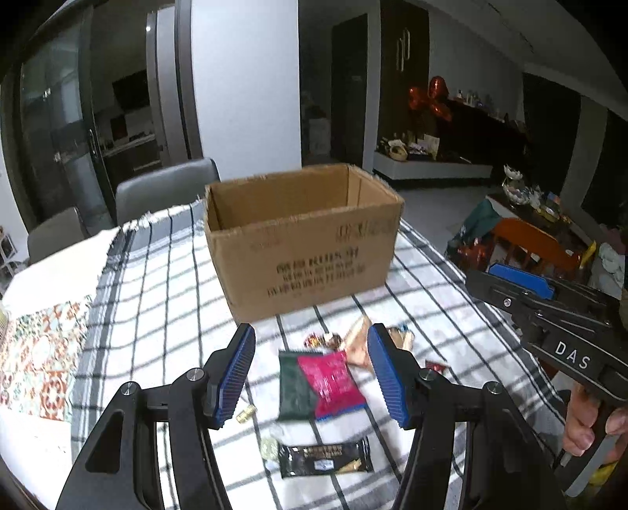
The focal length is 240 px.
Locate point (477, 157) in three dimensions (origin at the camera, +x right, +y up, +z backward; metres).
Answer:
(2.306, 1.518, -2.505)

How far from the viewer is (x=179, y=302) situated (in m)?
0.348

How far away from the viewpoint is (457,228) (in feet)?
6.099

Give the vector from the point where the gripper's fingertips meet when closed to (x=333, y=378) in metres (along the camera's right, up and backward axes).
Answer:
(0.023, -0.082, -0.103)

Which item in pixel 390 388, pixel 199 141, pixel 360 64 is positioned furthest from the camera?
pixel 360 64

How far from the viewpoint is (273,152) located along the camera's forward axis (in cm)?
132.7

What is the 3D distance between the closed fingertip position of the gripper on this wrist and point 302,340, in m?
0.183

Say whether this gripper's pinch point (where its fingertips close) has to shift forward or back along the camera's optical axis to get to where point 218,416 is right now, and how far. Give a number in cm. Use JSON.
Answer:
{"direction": "back", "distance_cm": 6.8}

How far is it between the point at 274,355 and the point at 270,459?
133 millimetres

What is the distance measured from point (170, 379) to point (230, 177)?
4.324ft

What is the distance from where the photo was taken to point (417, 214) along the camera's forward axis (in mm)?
2011

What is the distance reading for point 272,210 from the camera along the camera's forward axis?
1.234ft

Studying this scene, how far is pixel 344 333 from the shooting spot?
31.0 centimetres

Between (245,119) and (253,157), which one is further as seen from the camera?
(253,157)

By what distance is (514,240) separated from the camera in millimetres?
448

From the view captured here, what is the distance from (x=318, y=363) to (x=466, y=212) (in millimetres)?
2551

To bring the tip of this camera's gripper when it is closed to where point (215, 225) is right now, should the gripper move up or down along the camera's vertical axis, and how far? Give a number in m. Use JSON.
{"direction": "up", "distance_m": 0.092}

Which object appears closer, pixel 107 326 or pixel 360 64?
pixel 107 326

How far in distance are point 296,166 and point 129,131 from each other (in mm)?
2995

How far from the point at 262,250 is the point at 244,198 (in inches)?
5.59

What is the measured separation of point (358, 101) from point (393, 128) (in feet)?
1.920

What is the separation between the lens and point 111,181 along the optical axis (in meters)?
2.319

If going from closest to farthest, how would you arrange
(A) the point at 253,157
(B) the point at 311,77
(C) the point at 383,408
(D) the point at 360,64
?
1. (C) the point at 383,408
2. (A) the point at 253,157
3. (D) the point at 360,64
4. (B) the point at 311,77

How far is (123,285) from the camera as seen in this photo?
376 millimetres

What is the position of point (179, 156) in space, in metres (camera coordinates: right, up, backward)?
(-0.825, 0.691, -1.229)

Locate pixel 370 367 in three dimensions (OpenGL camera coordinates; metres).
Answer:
(0.068, -0.115, -0.255)

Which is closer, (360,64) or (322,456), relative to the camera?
(322,456)
